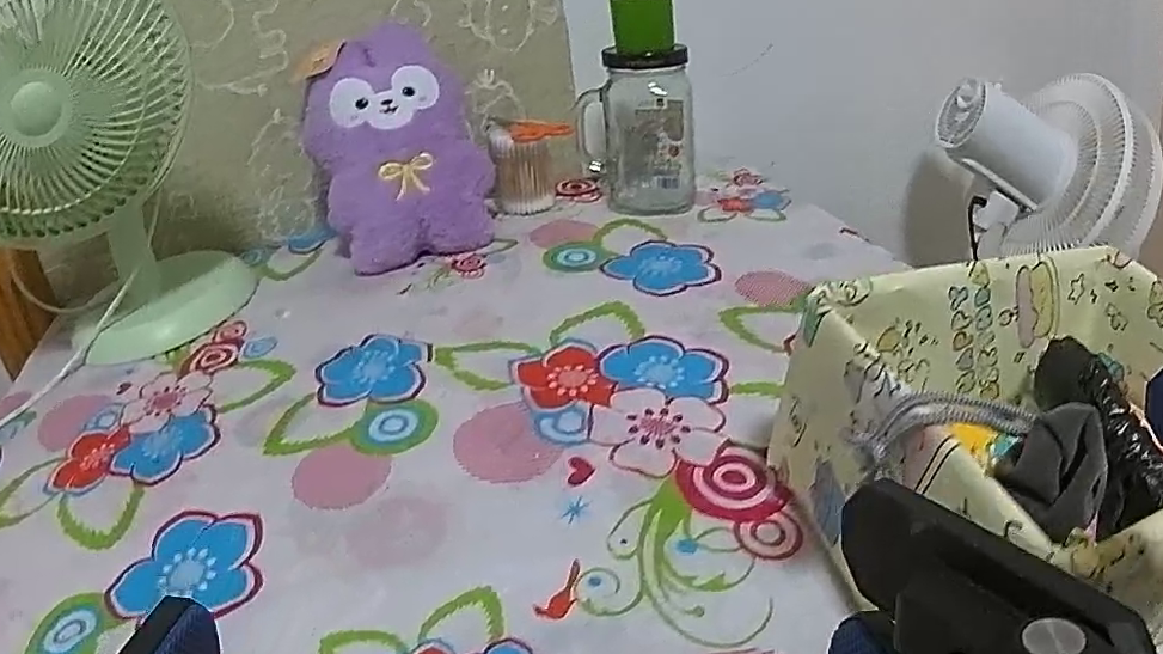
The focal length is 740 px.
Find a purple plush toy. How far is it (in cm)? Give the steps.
Location: (398, 156)
Endpoints: (325, 171), (467, 124)
Span in the image = √((467 − 325)² + (171 − 124)²) = 150 px
Physical span ≈ 12.3 cm
Distance from the camera = focal length × physical span ÷ span in the image = 740 × 12.3 ÷ 150 = 60.7 cm
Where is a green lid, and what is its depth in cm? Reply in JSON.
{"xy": [642, 24], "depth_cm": 53.3}
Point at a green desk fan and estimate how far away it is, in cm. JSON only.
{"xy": [44, 109], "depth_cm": 36.7}
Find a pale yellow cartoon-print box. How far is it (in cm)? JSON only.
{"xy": [906, 335], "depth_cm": 27.5}
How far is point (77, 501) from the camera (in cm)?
37.0
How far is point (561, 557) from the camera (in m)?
0.306
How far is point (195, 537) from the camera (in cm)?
34.0
